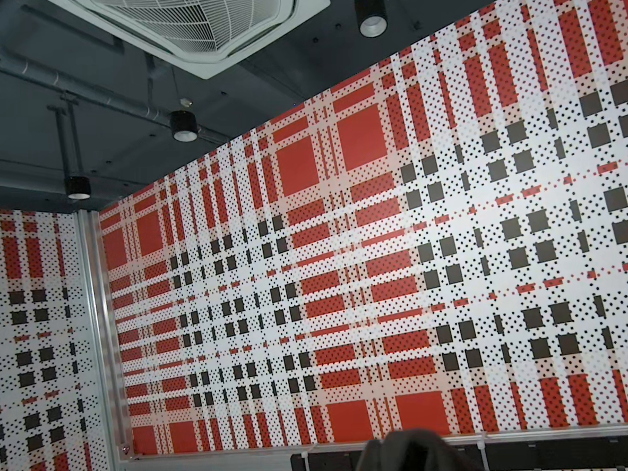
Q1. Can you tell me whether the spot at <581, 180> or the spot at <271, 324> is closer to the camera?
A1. the spot at <581, 180>

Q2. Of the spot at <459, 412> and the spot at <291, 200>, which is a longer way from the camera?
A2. the spot at <291, 200>

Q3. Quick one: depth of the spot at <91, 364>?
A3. 80.9 centimeters

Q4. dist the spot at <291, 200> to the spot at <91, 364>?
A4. 54.8 centimeters

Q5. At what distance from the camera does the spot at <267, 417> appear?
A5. 59.7 centimeters

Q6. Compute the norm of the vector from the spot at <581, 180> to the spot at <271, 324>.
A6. 47.5 centimeters

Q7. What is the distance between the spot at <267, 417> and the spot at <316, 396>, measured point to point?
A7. 10.6 centimeters

